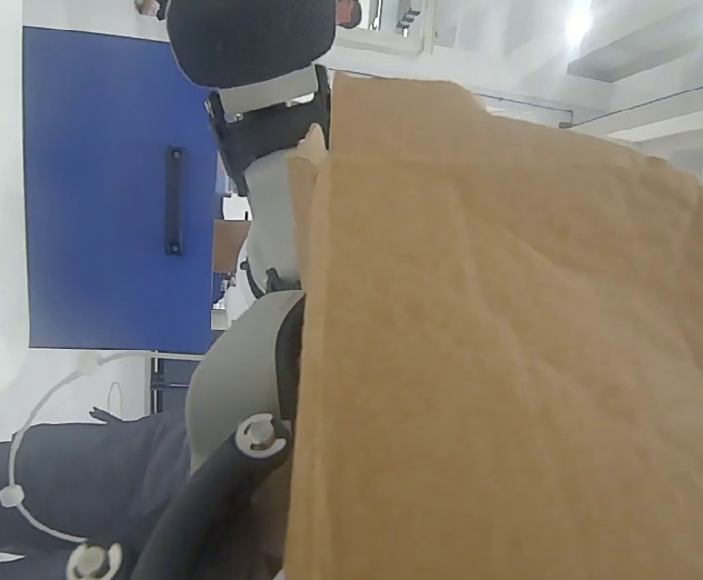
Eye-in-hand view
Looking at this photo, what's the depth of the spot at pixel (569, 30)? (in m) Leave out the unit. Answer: 5.6
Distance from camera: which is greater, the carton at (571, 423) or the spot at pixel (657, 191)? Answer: spot at pixel (657, 191)
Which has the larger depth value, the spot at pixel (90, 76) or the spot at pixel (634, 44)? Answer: spot at pixel (634, 44)
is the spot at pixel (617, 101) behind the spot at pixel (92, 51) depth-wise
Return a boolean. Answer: true
